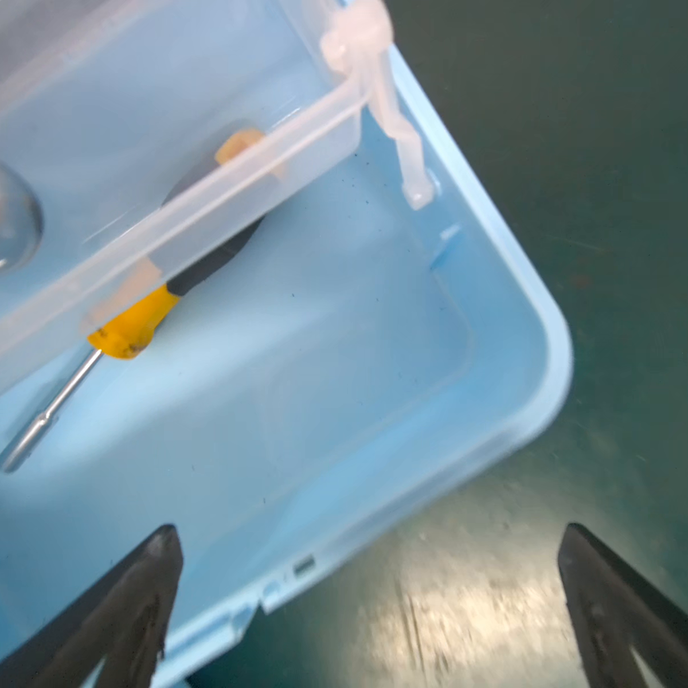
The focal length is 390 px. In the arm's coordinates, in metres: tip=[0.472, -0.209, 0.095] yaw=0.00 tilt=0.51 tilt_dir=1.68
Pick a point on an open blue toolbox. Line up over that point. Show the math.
Open blue toolbox: at (241, 417)
Where the gripper would land: (373, 538)
Error right in the picture ≈ -0.064 m
Error up in the picture ≈ 0.019 m
Picture right, in the arm's axes = (cos(yaw), sin(yaw)) = (cos(0.00), sin(0.00)) = (1.000, 0.000)
Picture up, in the arm's axes = (-sin(yaw), cos(yaw)) = (0.000, 1.000)
Move = error right × picture right + error up × picture up = -0.064 × (1.000, 0.000) + 0.019 × (0.000, 1.000) = (-0.064, 0.019) m
Goal = tip + move = (0.472, -0.209) + (-0.064, 0.019) = (0.408, -0.190) m
Length of the move = √((-0.064)² + 0.019²) = 0.067 m
Lined up already (within 0.02 m)? 0.067 ≥ 0.02, so no
